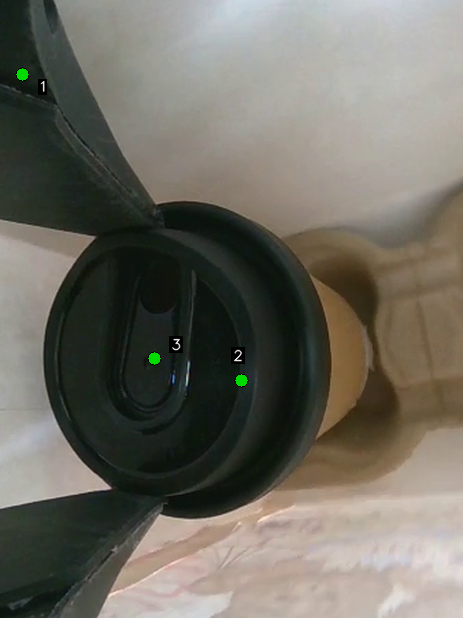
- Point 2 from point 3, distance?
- The estimated distance from point 3 to point 2 is 2.8 centimetres.
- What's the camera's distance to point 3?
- The distance from the camera to point 3 comes out to 13.8 centimetres.
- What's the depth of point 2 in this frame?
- The z-distance from the camera to point 2 is 12.2 centimetres.
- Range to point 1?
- The distance from the camera to point 1 is 6.5 centimetres.
